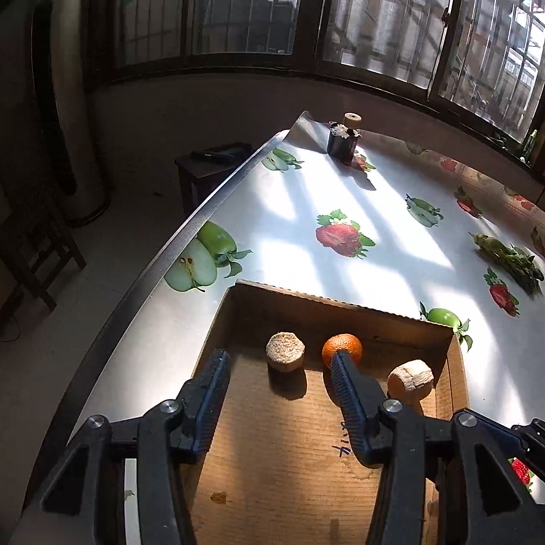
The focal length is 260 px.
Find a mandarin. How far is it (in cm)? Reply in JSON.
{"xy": [345, 341], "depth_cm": 18.8}
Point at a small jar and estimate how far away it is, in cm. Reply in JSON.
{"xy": [342, 141], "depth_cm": 43.8}
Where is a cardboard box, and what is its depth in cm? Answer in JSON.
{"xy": [276, 483], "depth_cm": 14.3}
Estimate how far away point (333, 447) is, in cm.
16.2
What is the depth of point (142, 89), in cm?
98.7
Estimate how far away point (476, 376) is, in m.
0.21
